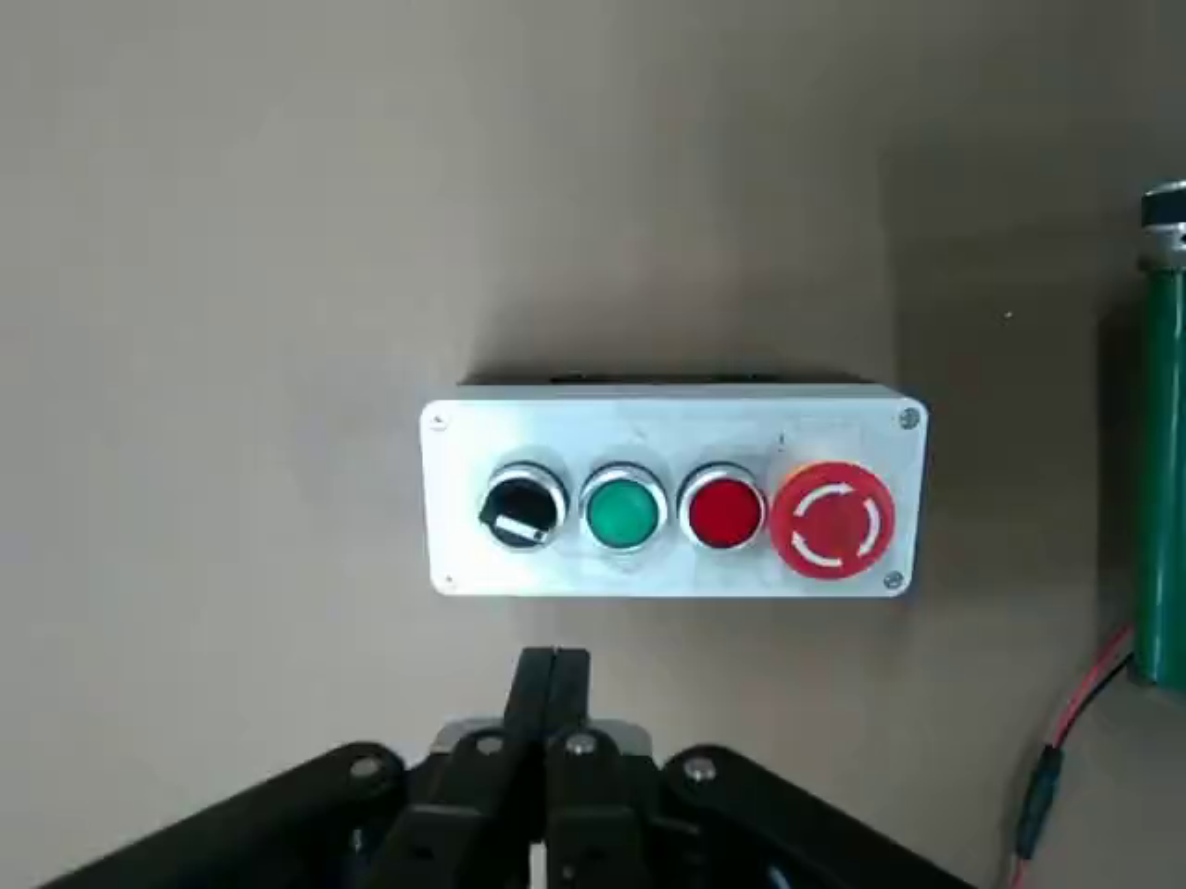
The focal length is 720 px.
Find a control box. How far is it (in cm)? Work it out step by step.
Pixel: (718, 489)
Endpoints: (425, 490), (920, 490)
Size in pixels = 920 - 425 = 495 px
Actual size ~ 16.8 cm
Depth = focal length * actual size / size in pixels = 720 * 16.8 / 495 = 24.4 cm
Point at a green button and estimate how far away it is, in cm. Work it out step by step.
Pixel: (623, 510)
Endpoints: (598, 489), (646, 537)
Size in pixels = sqrt((646 - 598)**2 + (537 - 489)**2) = 68 px
Actual size ~ 2.3 cm
Depth = focal length * actual size / size in pixels = 720 * 2.3 / 68 = 24.4 cm
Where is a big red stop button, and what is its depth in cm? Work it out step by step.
Pixel: (834, 508)
Endpoints: (769, 520), (894, 520)
Size in pixels = 894 - 769 = 125 px
Actual size ~ 3.9 cm
Depth = focal length * actual size / size in pixels = 720 * 3.9 / 125 = 22.5 cm
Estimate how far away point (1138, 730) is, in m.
0.33
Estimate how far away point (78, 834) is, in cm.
36.4
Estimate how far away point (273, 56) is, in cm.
27.7
